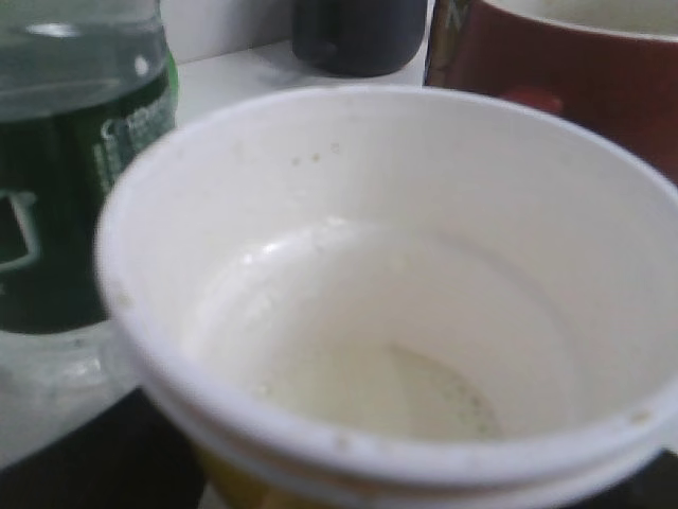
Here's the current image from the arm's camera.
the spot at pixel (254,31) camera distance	14.9 in
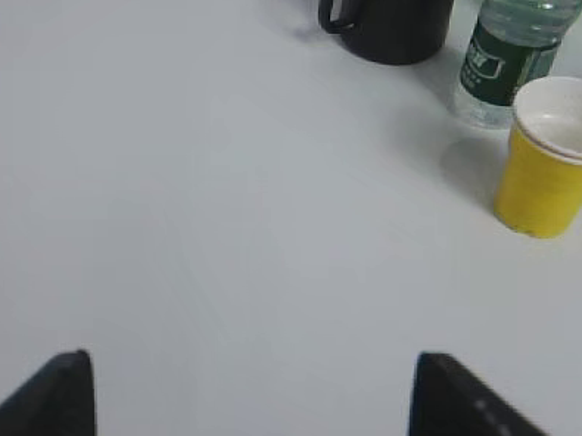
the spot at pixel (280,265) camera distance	17.5 in
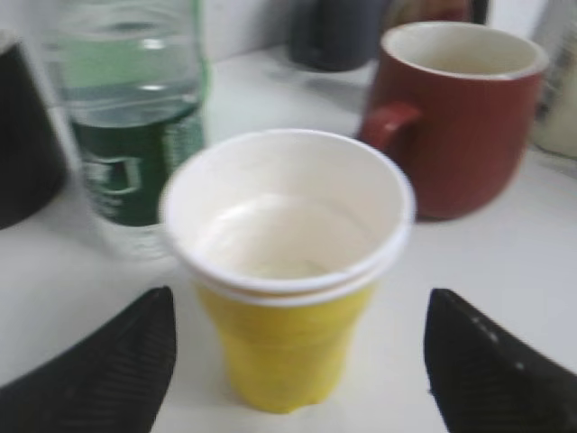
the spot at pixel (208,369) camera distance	6.8 in
